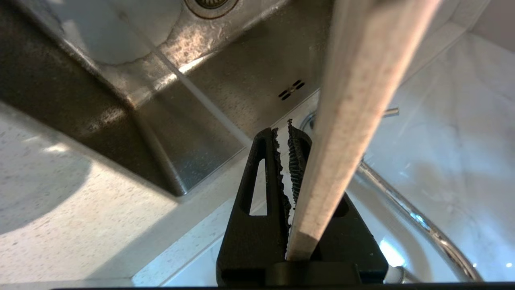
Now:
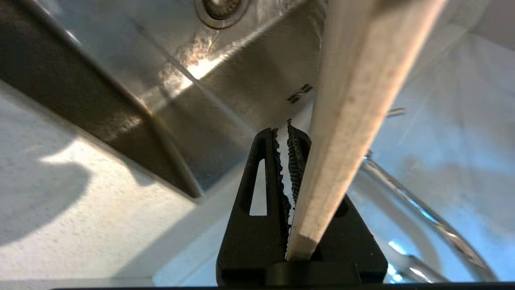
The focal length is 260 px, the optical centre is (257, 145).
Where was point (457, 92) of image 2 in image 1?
[454, 93]
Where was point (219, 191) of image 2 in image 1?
[202, 190]
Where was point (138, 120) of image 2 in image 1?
[118, 112]
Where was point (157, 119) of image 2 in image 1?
[140, 111]
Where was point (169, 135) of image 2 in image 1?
[154, 130]
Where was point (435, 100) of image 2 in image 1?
[430, 101]
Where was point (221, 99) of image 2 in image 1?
[209, 93]
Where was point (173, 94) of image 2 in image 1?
[158, 86]
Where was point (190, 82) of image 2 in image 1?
[176, 75]
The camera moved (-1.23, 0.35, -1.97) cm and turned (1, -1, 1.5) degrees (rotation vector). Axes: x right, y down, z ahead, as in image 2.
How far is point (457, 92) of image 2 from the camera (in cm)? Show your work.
Same point in image 1: (454, 93)
Lens distortion: small
Without the rotation = (454, 93) rotated by (-1, 1, -1.5) degrees = (459, 92)
Disparity in x = 459 - 457 = 2 px, too small to triangulate
Depth ~ 51.7 cm
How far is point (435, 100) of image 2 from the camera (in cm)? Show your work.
Same point in image 1: (430, 101)
Lens distortion: small
Without the rotation = (430, 101) rotated by (-1, 1, -1.5) degrees = (435, 101)
Disparity in y = 101 - 100 = 1 px, too small to triangulate
Depth ~ 51.3 cm
